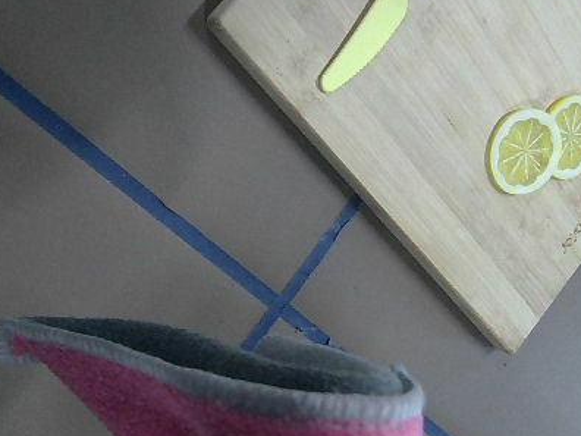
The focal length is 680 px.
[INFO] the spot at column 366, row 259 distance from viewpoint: 17.6in
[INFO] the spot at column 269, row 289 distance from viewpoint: 16.4in
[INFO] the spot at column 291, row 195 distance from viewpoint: 16.2in
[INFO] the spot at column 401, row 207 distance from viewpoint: 17.1in
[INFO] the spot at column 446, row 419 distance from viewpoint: 20.0in
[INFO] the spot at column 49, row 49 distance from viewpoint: 13.2in
